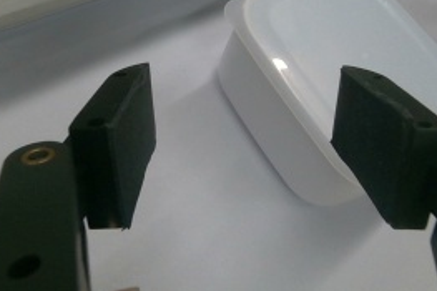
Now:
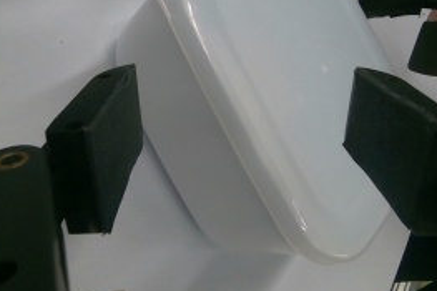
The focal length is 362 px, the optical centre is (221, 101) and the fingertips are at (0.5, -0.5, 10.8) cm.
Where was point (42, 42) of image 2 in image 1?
[172, 72]
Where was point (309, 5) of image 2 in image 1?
[353, 15]
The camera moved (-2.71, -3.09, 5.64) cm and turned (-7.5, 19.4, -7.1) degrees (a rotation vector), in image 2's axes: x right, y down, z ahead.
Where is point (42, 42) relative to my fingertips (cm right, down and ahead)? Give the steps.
Same point in image 1: (172, 72)
Lens distortion: small
With the camera's turn undone = (172, 72) rotated by (7.5, -19.4, 7.1) degrees = (41, 2)
Parallax in y = 2 - 42 = -40 px
Pixels from centre = 2 - 101 = -99 px
Depth = (focal length × move down - pixels from centre × move ahead) / parallax = (362 × (-3.09) - (-99) × 5.64) / (-40) = (-1118.58 - (-558.36)) / (-40) = -560.22 / (-40) = 14.0 cm
Right of the camera = (x - centre x) × depth / focal length = (42 - 221) × 14.0 / 362 = -6.9 cm
Down from the camera = (y - centre y) × depth / focal length = (42 - 101) × 14.0 / 362 = -2.3 cm
Offset = (right, down, depth) - fingertips = (-6.9, -2.3, 14.0) - (0.5, -0.5, 10.8) = (-7.4, -1.8, 3.2) cm
Would the fingertips close on that exact spot? no
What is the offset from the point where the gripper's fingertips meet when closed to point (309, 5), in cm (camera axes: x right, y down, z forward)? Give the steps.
Same point in image 1: (353, 15)
Lens distortion: small
With the camera's turn undone = (353, 15) rotated by (7.5, -19.4, 7.1) degrees = (240, -20)
Parallax in x = 240 - 309 = -69 px
Pixels from centre = 240 - 221 = 19 px
Depth = (focal length × move right - pixels from centre × move ahead) / parallax = (362 × (-2.71) - 19 × 5.64) / (-69) = (-981.02 - 107.16) / (-69) = -1088.18 / (-69) = 15.8 cm
Right of the camera = (x - centre x) × depth / focal length = (309 - 221) × 15.8 / 362 = 3.8 cm
Down from the camera = (y - centre y) × depth / focal length = (5 - 101) × 15.8 / 362 = -4.2 cm
Offset = (right, down, depth) - fingertips = (3.8, -4.2, 15.8) - (0.5, -0.5, 10.8) = (3.3, -3.7, 5.0) cm
Would the fingertips close on that exact spot? no
